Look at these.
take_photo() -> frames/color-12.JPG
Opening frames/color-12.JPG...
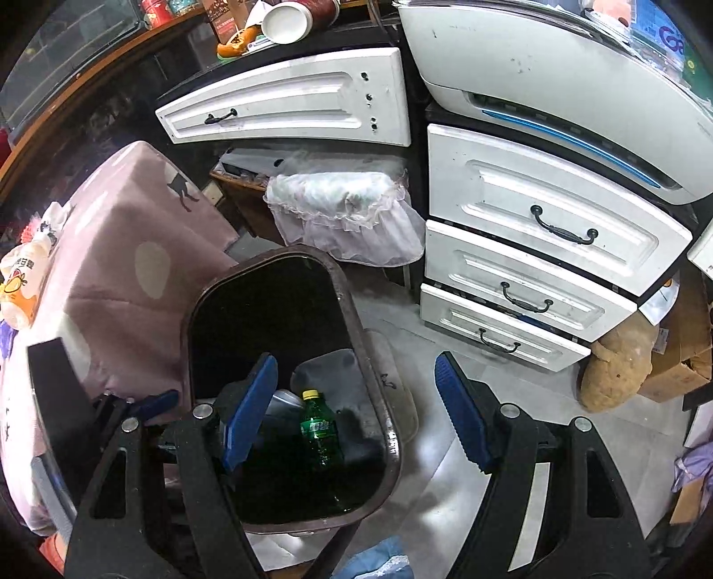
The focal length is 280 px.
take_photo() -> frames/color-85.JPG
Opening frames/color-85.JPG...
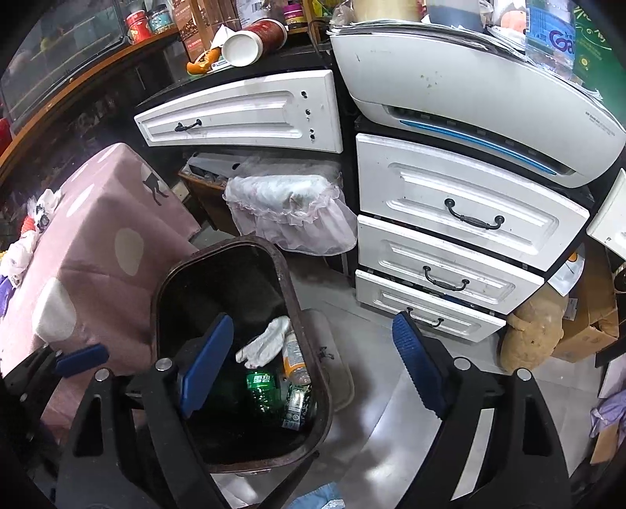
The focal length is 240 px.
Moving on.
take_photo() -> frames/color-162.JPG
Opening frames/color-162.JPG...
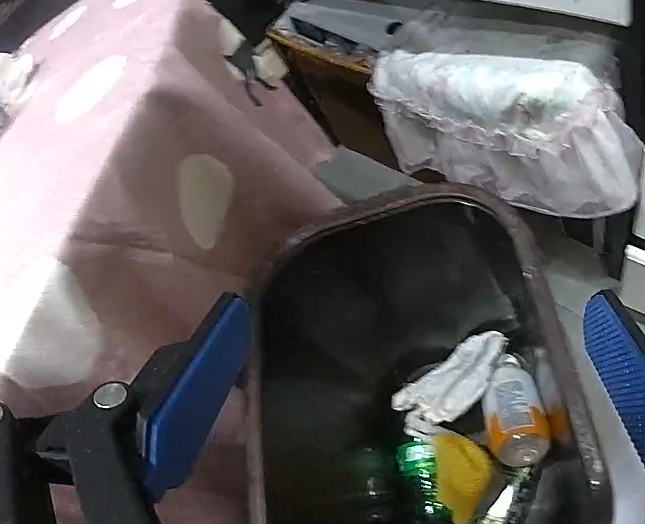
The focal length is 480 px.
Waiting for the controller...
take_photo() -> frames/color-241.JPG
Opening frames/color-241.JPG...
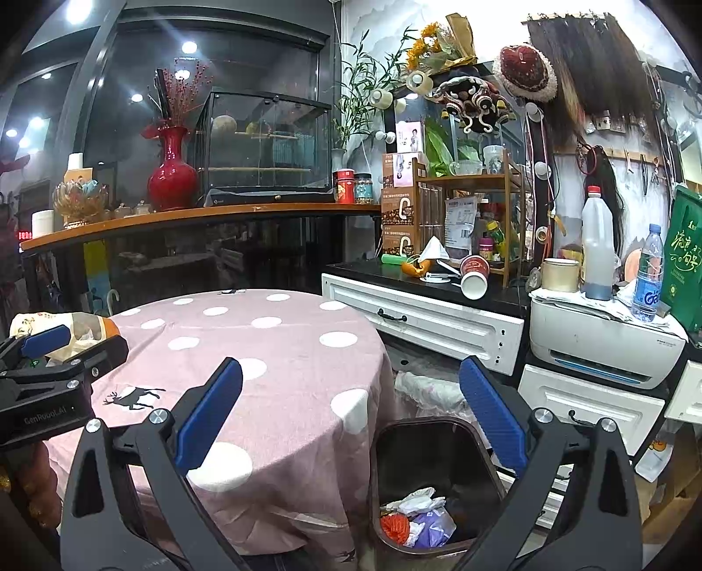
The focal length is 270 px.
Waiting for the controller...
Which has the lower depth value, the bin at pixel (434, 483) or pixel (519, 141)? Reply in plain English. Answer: Weighing the bin at pixel (434, 483) against pixel (519, 141) for camera distance, the nearer is the bin at pixel (434, 483).
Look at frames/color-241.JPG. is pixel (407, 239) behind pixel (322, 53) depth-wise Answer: No
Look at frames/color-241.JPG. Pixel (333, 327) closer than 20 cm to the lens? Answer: No
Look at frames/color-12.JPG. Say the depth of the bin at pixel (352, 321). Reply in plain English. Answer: The estimated depth of the bin at pixel (352, 321) from the camera is 25.2 cm.
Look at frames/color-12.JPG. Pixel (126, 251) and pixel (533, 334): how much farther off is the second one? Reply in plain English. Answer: The camera's distance to pixel (533, 334) is greater than its distance to pixel (126, 251) by 29.1 cm.
